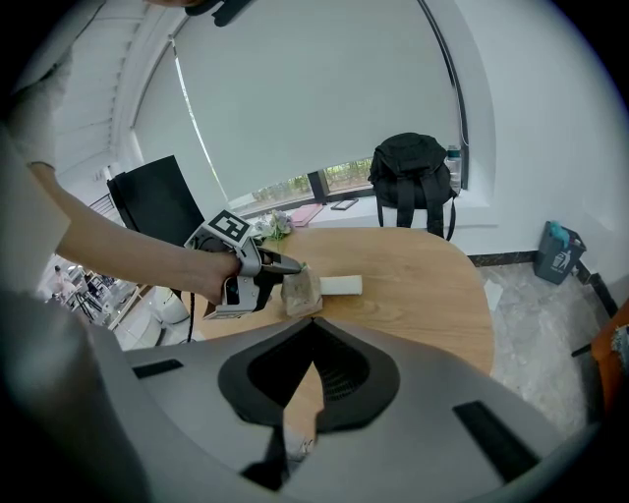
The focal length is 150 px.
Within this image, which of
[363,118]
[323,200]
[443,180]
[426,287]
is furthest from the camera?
[323,200]

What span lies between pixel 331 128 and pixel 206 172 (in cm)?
112.4

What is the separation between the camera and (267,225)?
0.59 metres

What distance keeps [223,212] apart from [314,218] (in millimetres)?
657

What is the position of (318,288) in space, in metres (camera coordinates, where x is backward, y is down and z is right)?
(-0.275, 0.076, 0.008)

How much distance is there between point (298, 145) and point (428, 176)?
70.7cm

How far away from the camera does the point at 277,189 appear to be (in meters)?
1.23

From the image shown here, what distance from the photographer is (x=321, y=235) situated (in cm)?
51.3

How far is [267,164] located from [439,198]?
0.99m

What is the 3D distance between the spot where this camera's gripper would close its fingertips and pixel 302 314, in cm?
17.2

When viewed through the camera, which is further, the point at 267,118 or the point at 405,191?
the point at 267,118

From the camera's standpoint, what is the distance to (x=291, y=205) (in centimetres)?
113.3

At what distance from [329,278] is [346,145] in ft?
2.48

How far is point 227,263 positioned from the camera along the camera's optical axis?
0.18 metres

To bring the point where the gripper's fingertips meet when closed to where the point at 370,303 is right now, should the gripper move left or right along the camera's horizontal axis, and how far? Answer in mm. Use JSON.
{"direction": "right", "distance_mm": 106}

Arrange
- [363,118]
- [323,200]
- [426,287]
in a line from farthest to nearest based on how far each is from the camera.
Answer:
[323,200] → [363,118] → [426,287]

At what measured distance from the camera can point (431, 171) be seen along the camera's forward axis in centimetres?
50.5

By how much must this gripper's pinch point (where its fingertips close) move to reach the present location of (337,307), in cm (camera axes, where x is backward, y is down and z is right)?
(-15.5, 5.8, 4.9)

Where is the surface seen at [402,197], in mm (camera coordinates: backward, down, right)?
(-577, -218, 382)

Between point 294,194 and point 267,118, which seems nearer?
point 267,118

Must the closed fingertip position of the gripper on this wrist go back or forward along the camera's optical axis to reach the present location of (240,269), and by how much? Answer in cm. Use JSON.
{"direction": "forward", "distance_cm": 8.4}

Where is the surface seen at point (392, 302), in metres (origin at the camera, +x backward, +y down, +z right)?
(-0.234, 0.095, 0.136)

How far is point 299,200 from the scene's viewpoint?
1.09 meters

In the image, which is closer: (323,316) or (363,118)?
(323,316)

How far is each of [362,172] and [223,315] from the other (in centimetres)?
101.9

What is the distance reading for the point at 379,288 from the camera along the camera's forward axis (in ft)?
0.88

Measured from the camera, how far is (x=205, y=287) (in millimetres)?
163
